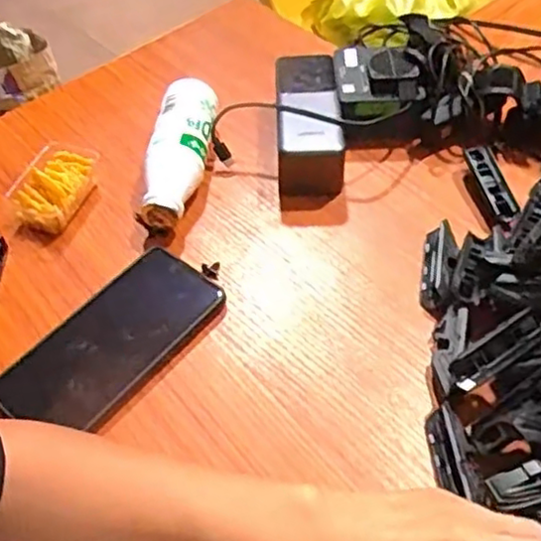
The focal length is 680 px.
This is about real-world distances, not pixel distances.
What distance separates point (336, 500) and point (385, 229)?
24.4cm

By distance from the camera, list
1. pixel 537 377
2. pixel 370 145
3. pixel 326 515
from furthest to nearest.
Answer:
pixel 370 145
pixel 537 377
pixel 326 515

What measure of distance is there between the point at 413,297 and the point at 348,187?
0.394 feet

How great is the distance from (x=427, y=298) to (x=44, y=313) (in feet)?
0.917

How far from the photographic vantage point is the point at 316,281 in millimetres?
513

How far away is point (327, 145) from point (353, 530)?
0.299 meters

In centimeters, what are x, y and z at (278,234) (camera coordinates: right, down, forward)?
(0.6, -2.9, 54.5)

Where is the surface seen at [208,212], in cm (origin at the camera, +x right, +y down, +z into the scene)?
(-5.1, -4.8, 56.1)

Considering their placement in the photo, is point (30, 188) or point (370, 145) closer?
point (30, 188)

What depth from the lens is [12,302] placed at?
0.510 metres

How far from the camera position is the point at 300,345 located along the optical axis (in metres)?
0.480

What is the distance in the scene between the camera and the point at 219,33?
725 millimetres

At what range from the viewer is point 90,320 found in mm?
486

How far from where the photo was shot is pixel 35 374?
459mm

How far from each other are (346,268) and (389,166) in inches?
4.78

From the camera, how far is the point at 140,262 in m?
0.515

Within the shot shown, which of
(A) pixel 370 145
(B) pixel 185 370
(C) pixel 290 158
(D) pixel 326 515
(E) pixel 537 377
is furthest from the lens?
(A) pixel 370 145

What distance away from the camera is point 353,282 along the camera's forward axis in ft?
1.687

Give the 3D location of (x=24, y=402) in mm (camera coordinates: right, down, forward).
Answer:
(-162, 87, 445)

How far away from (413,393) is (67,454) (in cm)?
22.0

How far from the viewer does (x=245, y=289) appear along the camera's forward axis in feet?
1.691

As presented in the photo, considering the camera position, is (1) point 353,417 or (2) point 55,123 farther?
(2) point 55,123

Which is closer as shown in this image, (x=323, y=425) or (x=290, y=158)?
(x=323, y=425)
